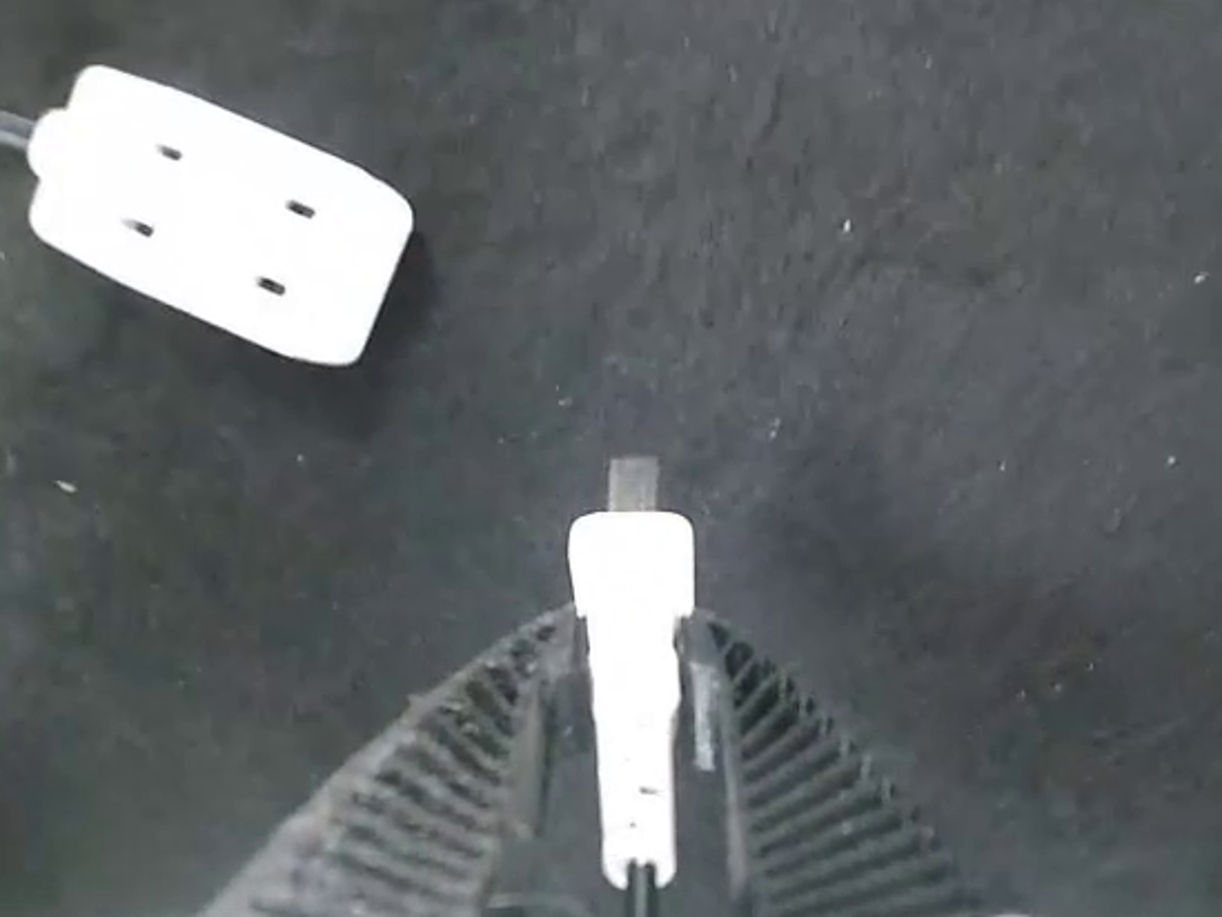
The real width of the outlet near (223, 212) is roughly 0.029 m.
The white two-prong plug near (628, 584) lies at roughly 0.118 m from the camera.
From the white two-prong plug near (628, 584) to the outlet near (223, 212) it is 0.083 m.
